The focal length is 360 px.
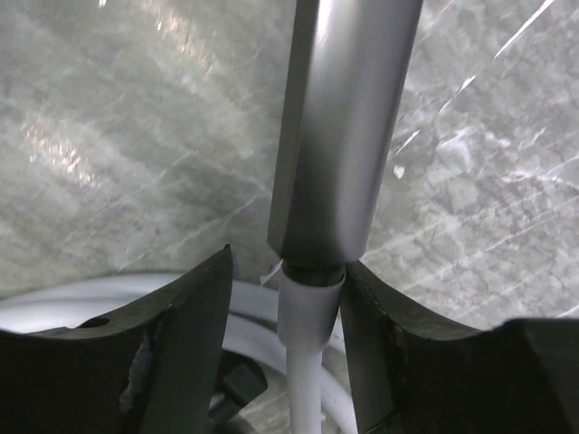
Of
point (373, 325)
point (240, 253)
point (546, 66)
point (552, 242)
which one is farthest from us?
point (552, 242)

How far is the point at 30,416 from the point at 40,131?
12.3 centimetres

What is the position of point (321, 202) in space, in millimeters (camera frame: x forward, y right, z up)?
(99, 7, 4)

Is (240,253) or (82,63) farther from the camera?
(240,253)

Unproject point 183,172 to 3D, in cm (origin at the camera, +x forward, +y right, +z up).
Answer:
(14.9, -4.7, 1.8)

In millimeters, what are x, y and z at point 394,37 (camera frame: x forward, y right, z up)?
(87, 24, 44)

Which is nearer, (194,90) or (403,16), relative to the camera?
(403,16)

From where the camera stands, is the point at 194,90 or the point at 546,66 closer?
the point at 194,90

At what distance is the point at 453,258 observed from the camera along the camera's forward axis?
0.658 feet

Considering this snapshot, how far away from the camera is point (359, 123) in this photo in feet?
0.302

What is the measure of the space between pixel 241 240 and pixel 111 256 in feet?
0.180

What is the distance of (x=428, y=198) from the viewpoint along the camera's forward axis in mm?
187

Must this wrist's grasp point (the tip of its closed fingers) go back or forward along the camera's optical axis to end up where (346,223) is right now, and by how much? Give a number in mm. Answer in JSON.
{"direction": "back", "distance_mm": 47}

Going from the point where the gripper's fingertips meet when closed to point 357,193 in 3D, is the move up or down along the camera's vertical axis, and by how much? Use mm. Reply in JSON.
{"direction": "up", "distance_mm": 24}

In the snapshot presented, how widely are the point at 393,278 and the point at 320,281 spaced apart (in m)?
0.093

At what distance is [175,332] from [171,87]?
0.328ft

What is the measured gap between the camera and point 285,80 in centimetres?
15.2

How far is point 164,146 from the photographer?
0.145 m

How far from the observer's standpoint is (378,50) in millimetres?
86

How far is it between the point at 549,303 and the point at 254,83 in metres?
0.233

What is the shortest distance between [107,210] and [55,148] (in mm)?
29

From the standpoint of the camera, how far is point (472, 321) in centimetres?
21.6

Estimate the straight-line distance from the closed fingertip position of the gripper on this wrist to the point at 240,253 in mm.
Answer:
26

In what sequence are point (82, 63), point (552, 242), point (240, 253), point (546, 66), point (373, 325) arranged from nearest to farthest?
1. point (373, 325)
2. point (82, 63)
3. point (240, 253)
4. point (546, 66)
5. point (552, 242)

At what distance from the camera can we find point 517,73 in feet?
0.604

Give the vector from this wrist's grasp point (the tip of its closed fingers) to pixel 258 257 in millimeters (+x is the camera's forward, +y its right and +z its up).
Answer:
(18, -13, -1)

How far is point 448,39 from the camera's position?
16.9 cm
